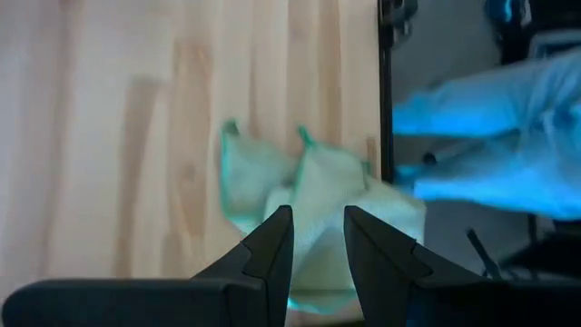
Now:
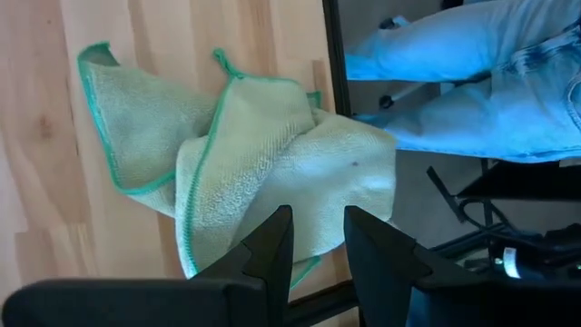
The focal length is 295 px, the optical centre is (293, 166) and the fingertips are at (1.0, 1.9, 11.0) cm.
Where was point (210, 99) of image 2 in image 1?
[294, 161]
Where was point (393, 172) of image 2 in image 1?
[422, 232]
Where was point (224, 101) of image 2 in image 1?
[303, 163]
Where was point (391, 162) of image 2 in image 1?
[421, 225]
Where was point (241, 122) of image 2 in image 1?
[315, 181]
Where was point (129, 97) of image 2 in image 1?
[244, 156]
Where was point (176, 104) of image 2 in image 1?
[271, 162]
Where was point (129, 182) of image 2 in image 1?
[233, 211]
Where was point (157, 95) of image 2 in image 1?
[260, 156]
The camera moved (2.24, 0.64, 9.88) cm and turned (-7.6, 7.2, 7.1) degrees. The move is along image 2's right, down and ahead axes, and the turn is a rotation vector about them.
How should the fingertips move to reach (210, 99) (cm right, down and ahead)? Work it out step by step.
Match in image 1: (294, 161)
Lens distortion: small
With the camera's turn undone = (294, 161) rotated by (7.6, -7.2, -7.1) degrees = (253, 124)
Parallax in x = 253 − 210 = 43 px
Pixels from centre = 253 − 293 = -40 px
Depth = (focal length × move right − pixels from centre × move ahead) / parallax = (295 × 2.24 − (-40) × 9.88) / 43 = (660.8 − (-395.2)) / 43 = 1056 / 43 = 24.6 cm
Right of the camera = (x − centre x) × depth / focal length = (210 − 293) × 24.6 / 295 = -6.9 cm
Down from the camera = (y − centre y) × depth / focal length = (99 − 166) × 24.6 / 295 = -5.6 cm
Offset = (right, down, depth) − fingertips = (-6.9, -5.6, 24.6) − (1.0, 1.9, 11.0) = (-7.9, -7.5, 13.6) cm
Between the fingers? no
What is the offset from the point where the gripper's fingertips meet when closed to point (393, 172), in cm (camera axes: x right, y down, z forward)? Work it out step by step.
Match in image 1: (422, 232)
Lens distortion: small, but the parallax is too slight for a reliable depth
Depth by eye ≈ 25.6 cm
Right of the camera = (x − centre x) × depth / focal length = (393 − 293) × 25.6 / 295 = 8.7 cm
Down from the camera = (y − centre y) × depth / focal length = (172 − 166) × 25.6 / 295 = 0.5 cm
Offset = (right, down, depth) − fingertips = (8.7, 0.5, 25.6) − (1.0, 1.9, 11.0) = (7.7, -1.4, 14.6) cm
Between the fingers? no
